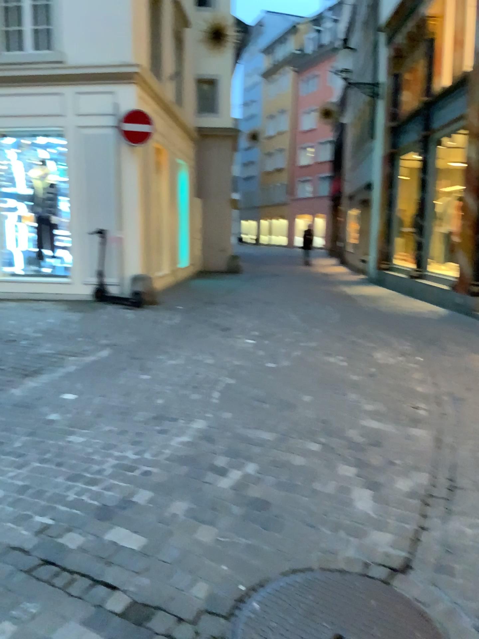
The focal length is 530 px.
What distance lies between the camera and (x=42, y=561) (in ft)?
6.78

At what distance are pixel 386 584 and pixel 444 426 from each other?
1.72 m

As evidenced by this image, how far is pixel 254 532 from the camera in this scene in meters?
2.31

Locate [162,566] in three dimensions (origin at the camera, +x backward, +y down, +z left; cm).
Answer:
(-207, 98, 30)

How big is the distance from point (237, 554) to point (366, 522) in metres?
0.63

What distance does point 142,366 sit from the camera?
4789mm

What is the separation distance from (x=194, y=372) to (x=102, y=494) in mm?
2102

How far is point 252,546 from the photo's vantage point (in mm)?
2207

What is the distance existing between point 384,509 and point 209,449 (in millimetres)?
1040

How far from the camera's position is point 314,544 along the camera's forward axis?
223cm

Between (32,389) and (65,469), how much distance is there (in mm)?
1585

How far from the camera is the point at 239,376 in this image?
447 centimetres

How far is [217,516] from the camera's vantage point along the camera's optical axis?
7.90 ft

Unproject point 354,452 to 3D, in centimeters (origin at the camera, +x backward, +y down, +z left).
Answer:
(-310, 81, -67)

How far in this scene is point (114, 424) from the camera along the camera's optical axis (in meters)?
3.45

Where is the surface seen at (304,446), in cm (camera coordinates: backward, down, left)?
(-315, 79, -39)

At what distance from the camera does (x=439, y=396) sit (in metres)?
4.09
